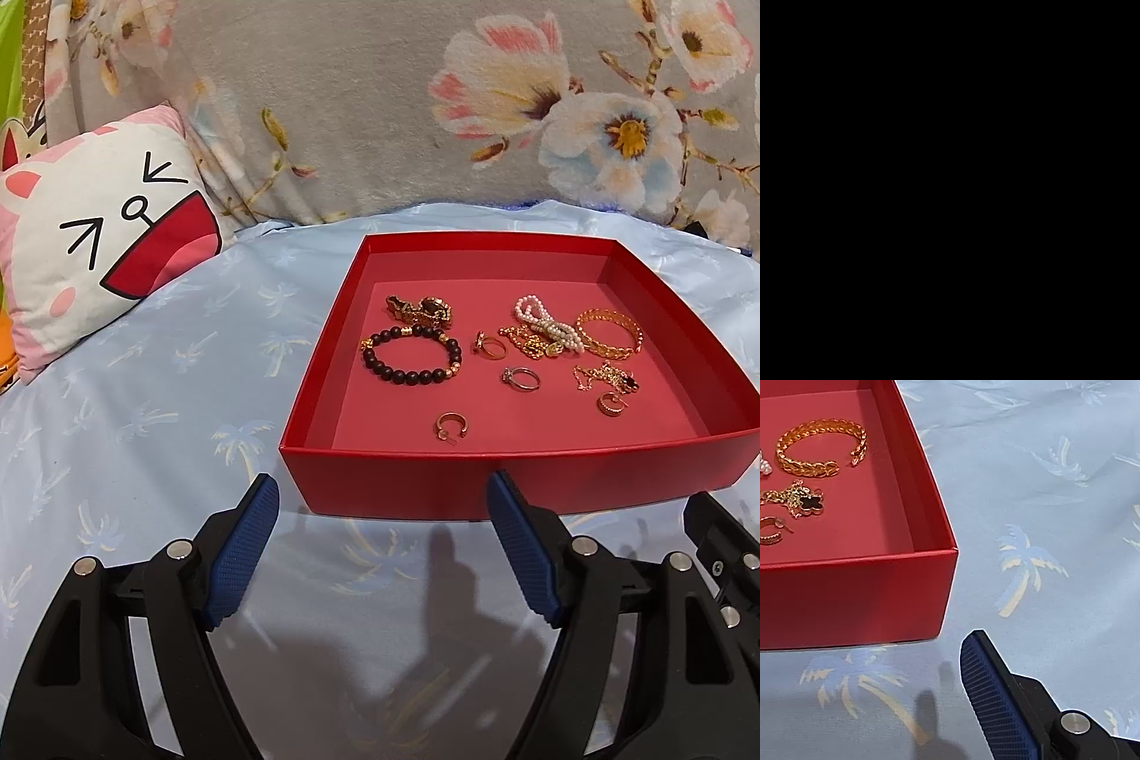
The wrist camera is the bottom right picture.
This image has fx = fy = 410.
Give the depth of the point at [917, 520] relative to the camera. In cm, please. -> Approximately 18.3cm.
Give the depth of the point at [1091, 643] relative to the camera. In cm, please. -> Approximately 17.5cm.
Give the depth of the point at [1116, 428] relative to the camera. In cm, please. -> Approximately 31.5cm.
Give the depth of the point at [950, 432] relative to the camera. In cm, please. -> Approximately 27.7cm.
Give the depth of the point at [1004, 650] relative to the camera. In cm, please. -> Approximately 16.7cm.
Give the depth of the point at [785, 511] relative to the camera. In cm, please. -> Approximately 20.7cm.
